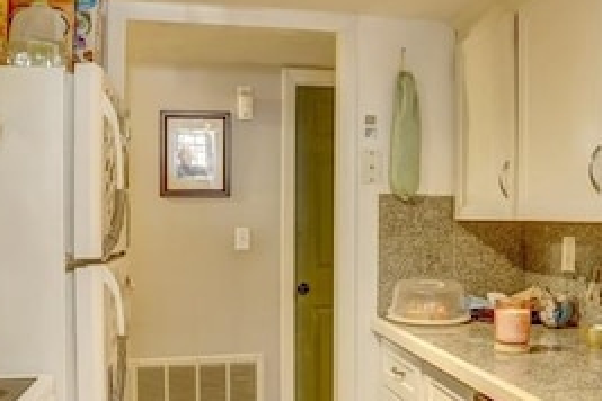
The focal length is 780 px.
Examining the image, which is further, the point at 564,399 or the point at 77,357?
the point at 77,357

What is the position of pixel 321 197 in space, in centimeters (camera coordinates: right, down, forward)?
(11, -1, 404)

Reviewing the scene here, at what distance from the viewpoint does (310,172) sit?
4033 mm

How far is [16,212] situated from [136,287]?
6.47 feet

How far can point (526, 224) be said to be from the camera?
3.11 meters

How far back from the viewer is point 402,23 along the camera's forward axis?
3054 millimetres

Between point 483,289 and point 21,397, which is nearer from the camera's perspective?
point 21,397

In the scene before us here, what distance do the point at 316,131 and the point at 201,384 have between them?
55.4 inches

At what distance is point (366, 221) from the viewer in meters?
3.02

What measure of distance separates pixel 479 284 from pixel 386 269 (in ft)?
1.30

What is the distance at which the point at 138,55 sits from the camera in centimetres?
386

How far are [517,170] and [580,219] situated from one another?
461 millimetres

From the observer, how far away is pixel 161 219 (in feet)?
13.0

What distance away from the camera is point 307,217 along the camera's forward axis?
4027mm

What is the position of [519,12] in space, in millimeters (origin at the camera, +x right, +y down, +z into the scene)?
(699, -596, 2470)

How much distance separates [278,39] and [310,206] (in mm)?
935

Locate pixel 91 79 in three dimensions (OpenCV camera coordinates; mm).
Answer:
(-512, -294, 2072)

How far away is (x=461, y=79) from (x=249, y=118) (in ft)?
4.35

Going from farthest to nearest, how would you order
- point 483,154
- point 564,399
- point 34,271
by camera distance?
point 483,154
point 34,271
point 564,399

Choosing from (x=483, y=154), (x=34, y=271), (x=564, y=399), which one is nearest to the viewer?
(x=564, y=399)

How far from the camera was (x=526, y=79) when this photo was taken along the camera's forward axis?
7.94ft

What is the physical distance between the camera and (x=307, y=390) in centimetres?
402

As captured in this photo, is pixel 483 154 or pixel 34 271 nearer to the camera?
pixel 34 271
